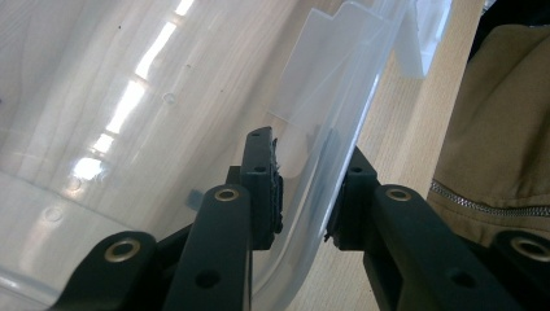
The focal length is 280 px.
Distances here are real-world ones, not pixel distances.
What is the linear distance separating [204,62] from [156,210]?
0.296ft

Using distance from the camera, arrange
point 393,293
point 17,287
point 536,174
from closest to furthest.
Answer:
point 393,293 → point 17,287 → point 536,174

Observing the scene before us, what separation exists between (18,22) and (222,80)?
0.378ft

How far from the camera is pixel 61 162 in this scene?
148 mm

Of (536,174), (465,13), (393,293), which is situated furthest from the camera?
(465,13)

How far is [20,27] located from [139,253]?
176mm

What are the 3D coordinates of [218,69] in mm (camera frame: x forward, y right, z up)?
(171, -34, 53)

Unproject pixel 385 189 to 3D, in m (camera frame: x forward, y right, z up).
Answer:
(0.078, 0.031, -0.009)

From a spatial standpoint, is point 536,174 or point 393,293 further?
point 536,174

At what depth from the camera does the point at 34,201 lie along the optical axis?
14.3 centimetres

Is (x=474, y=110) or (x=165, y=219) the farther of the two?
(x=474, y=110)

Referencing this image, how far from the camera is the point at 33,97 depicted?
0.151m

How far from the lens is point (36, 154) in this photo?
0.480 ft

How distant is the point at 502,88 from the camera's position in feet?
0.755

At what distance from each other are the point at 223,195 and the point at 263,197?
0.040 ft

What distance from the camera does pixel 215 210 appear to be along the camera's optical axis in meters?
0.070

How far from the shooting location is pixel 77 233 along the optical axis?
0.143m

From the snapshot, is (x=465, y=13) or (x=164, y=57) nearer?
(x=164, y=57)

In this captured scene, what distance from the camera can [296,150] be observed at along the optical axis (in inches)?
6.69

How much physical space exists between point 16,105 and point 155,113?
0.230ft

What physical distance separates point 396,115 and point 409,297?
153 mm

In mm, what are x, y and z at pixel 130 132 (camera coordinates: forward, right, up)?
(156, -80, 13)

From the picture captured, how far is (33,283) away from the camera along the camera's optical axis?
0.137 metres
